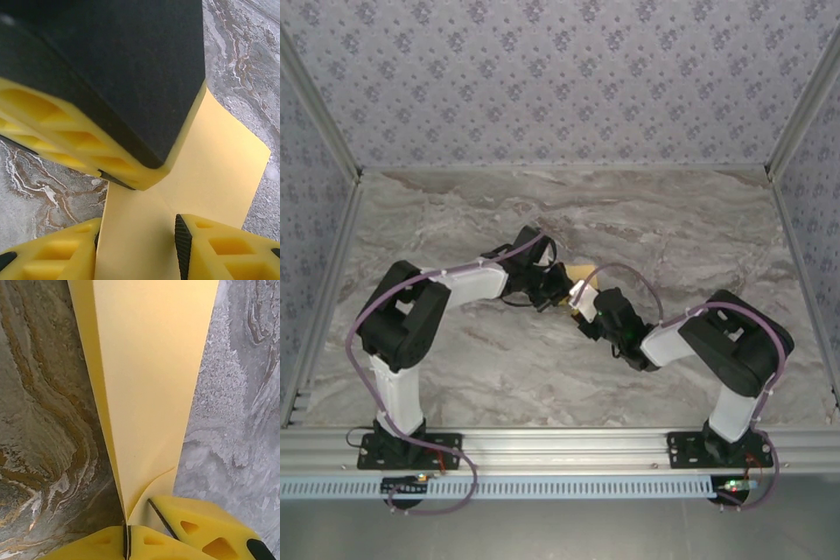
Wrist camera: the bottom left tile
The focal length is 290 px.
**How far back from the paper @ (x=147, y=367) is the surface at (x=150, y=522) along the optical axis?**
approximately 0.022 meters

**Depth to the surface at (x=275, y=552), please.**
approximately 0.627 meters

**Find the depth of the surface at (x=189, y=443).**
approximately 0.167 meters

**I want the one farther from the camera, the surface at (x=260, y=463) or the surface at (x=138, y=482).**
the surface at (x=260, y=463)

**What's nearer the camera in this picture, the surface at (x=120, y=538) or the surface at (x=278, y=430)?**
the surface at (x=120, y=538)

